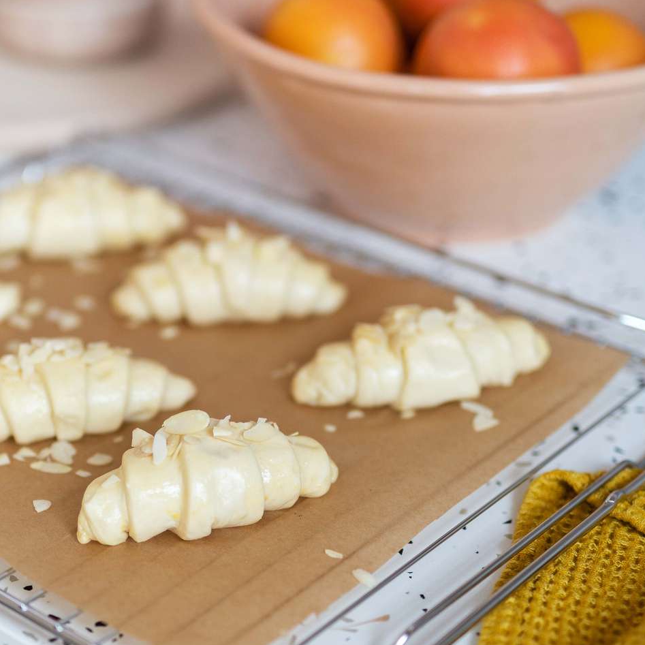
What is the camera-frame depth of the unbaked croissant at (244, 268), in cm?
89.9
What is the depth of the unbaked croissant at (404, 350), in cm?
80.9
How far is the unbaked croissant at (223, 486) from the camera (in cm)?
69.1
